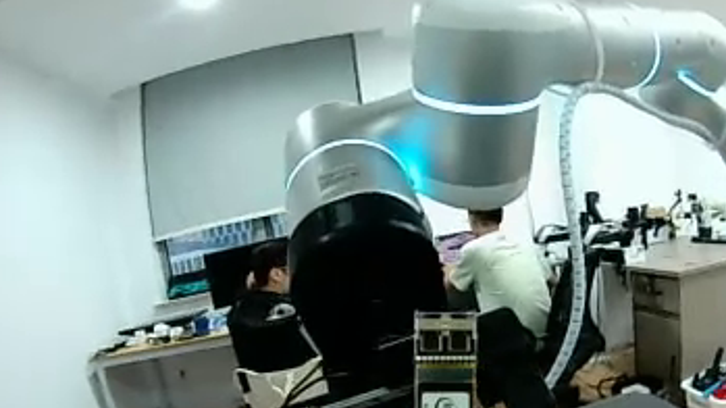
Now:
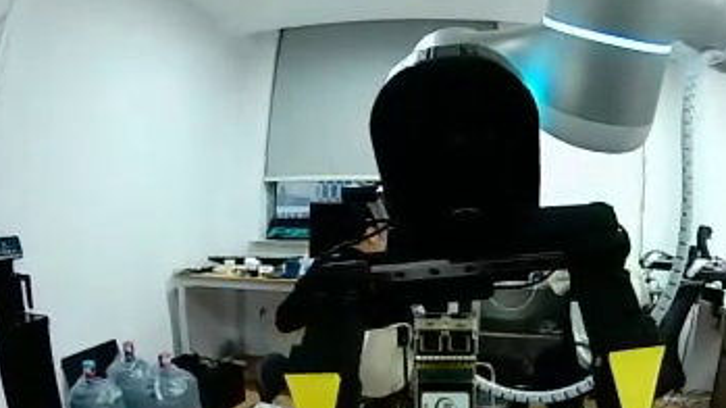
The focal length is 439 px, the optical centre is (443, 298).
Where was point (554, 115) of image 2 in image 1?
[437, 185]
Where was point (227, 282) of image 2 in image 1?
[143, 353]
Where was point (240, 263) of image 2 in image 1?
[150, 331]
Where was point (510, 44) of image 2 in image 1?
[384, 123]
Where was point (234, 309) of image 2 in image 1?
[154, 378]
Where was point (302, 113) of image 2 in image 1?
[177, 164]
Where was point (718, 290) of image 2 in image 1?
[617, 249]
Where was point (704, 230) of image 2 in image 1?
[591, 195]
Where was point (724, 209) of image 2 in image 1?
[606, 166]
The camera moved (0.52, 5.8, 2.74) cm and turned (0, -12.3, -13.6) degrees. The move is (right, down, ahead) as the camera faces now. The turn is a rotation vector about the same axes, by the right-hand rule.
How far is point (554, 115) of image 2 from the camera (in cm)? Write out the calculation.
Match in image 1: (437, 185)
Lens distortion: too large to triangulate
Depth by eye ≈ 29.4 cm
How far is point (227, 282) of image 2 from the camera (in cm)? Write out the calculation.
Match in image 1: (143, 353)
Lens distortion: too large to triangulate
Depth by eye ≈ 232.4 cm
